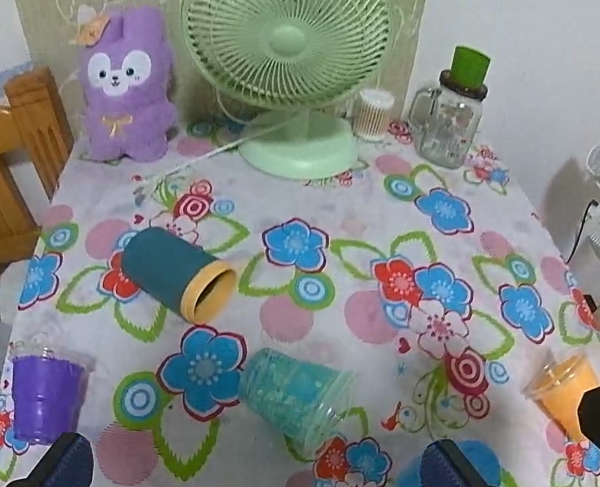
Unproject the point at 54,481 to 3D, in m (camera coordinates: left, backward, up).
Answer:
(0.057, -0.072, -0.054)

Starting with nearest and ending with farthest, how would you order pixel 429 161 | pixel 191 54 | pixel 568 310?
pixel 191 54, pixel 568 310, pixel 429 161

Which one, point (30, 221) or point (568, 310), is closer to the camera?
point (568, 310)

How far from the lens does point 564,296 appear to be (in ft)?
1.548

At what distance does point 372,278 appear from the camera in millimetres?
453

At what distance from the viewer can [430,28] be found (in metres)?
0.591

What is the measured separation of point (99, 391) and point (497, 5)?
2.599ft

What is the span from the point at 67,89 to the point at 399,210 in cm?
53.5

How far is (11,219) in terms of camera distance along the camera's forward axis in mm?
663

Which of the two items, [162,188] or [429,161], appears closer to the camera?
[162,188]

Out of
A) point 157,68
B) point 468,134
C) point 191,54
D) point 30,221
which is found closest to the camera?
point 191,54

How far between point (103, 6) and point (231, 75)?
266mm

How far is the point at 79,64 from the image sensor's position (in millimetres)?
530

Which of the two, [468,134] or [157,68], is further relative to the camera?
[468,134]

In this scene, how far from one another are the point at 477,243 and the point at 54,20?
0.671 m

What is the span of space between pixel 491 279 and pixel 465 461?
0.428m

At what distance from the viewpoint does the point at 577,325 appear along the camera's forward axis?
0.442 m

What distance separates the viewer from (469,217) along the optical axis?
54.6 centimetres

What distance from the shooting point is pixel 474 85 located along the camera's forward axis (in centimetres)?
52.6

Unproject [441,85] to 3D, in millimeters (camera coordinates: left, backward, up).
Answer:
(-207, -548, 235)

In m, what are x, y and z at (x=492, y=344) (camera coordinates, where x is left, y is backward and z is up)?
(-0.214, -0.409, -0.101)

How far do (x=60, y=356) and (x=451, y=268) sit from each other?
0.450m

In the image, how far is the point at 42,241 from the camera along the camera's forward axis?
17.98 inches
